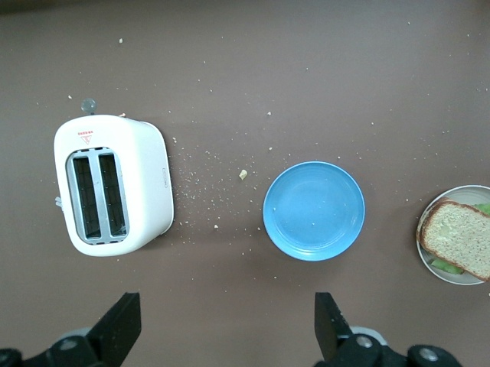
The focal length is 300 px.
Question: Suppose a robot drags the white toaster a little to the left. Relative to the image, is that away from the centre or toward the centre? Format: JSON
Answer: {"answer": "away from the centre"}

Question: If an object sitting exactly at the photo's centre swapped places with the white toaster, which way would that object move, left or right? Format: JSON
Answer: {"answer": "left"}

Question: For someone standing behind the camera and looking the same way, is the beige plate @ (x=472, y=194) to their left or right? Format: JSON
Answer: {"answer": "right"}

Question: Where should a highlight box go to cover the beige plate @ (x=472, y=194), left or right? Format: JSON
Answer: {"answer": "right"}

